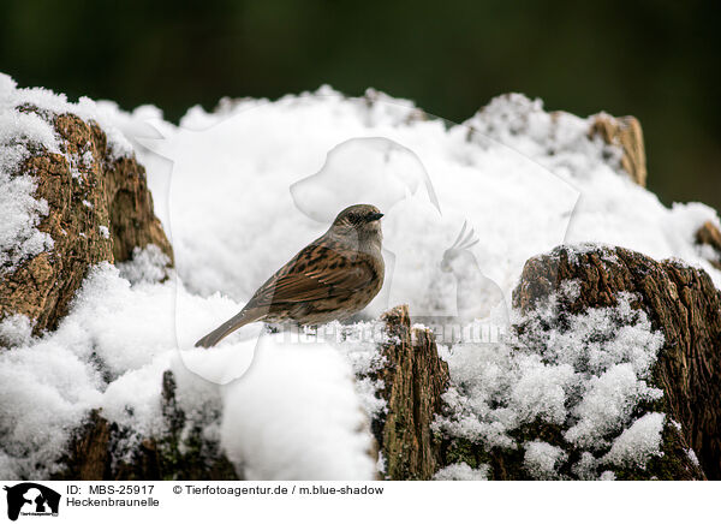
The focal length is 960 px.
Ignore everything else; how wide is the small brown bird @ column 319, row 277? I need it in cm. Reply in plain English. The width of the small brown bird @ column 319, row 277 is 4.8 centimetres.
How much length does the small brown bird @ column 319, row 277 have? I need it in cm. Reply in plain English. The true length of the small brown bird @ column 319, row 277, not its pixel size, is 12.8 centimetres.
